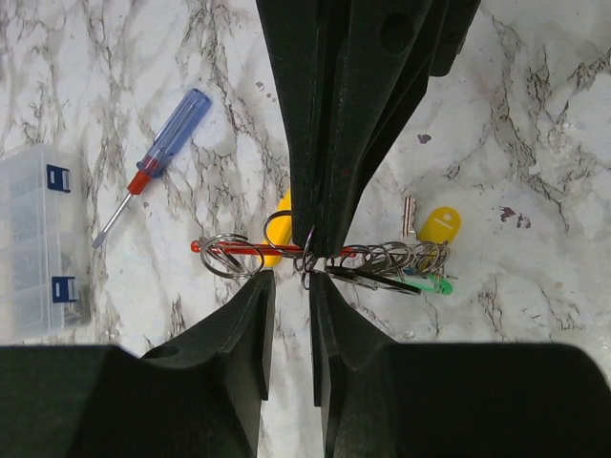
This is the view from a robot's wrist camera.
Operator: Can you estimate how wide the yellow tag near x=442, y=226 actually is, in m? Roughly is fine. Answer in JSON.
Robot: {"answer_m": 0.02}
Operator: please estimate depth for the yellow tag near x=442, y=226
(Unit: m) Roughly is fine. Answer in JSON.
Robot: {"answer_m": 0.27}
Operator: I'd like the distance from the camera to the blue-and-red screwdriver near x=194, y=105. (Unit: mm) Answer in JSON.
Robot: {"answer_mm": 355}
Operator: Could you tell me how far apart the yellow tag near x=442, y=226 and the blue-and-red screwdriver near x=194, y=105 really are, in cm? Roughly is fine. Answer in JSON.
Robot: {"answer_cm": 25}
